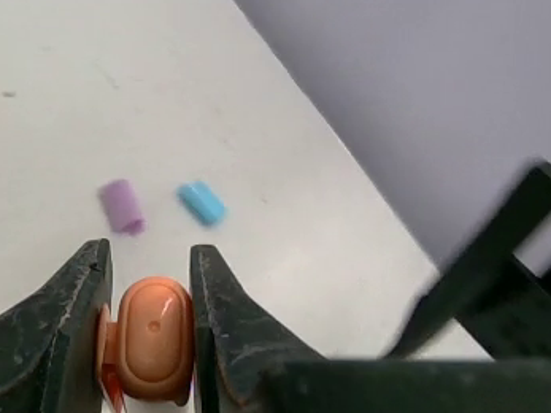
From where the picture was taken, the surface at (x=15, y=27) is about 526 millimetres away.
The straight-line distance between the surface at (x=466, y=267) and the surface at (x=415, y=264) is 468 millimetres.
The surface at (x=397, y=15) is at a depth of 753 millimetres.
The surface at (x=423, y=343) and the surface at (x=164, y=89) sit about 402 millimetres from each other.
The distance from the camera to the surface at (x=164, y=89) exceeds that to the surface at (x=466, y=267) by 326 millimetres.
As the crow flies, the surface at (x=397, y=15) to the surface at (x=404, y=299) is 328 millimetres.
